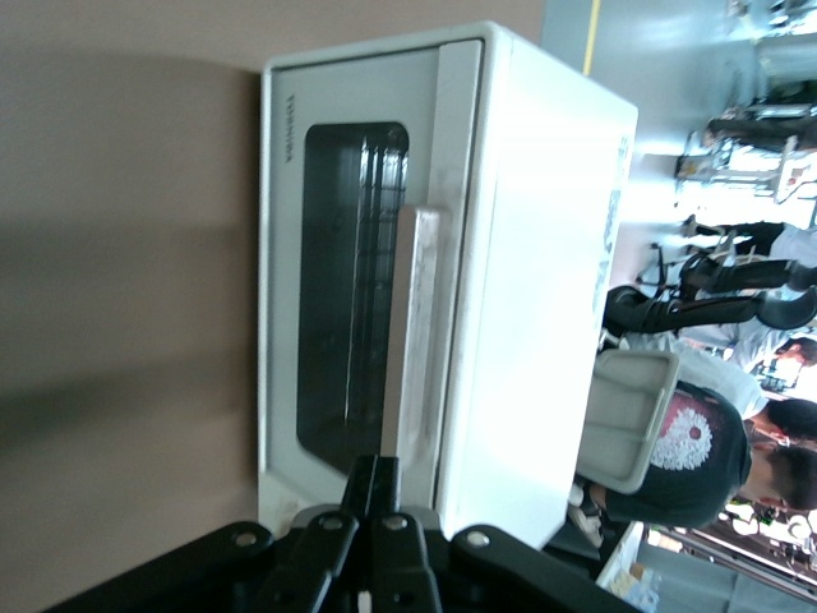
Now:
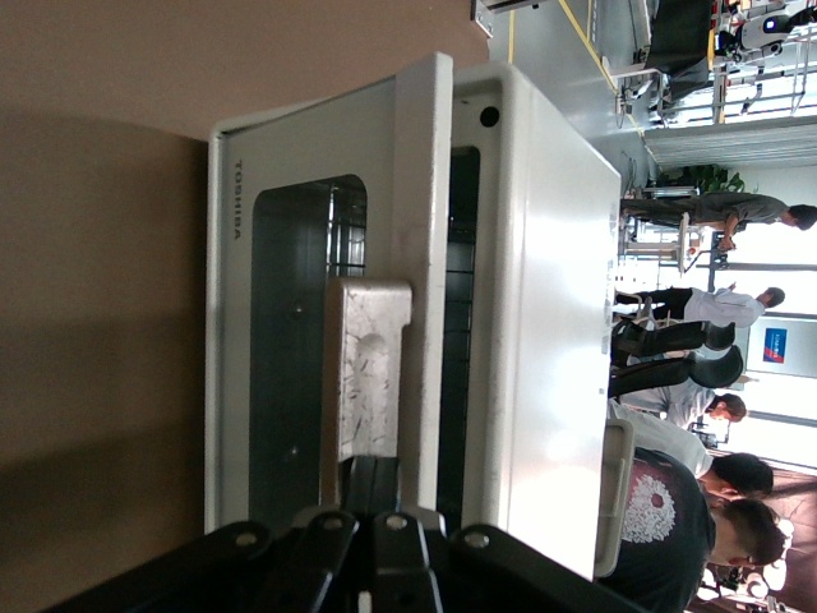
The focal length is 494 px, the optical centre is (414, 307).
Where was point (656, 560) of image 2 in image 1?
[683, 485]
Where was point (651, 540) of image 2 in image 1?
[681, 468]
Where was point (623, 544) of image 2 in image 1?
[651, 468]
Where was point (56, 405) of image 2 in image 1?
[145, 288]
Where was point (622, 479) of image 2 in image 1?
[658, 408]
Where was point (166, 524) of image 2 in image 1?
[227, 387]
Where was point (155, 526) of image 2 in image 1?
[219, 388]
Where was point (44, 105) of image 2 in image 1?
[127, 46]
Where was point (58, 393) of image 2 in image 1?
[146, 279]
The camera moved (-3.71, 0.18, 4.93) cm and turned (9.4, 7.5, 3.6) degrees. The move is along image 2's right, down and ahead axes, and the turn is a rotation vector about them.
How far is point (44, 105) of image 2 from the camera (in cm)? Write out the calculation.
Match in image 1: (127, 46)
Lens distortion: small
Without the rotation = (127, 46) rotated by (-9.4, -7.5, -3.6) degrees = (43, 145)
Shift in y = 145 - 105 = 40 px
Pixels from centre = 145 - 307 = -162 px
Depth = (focal length * move down - pixels from centre * move ahead) / shift = (494 * 0.18 - (-162) * 4.93) / 40 = (88.92 - (-798.66)) / 40 = 887.58 / 40 = 22.2 cm
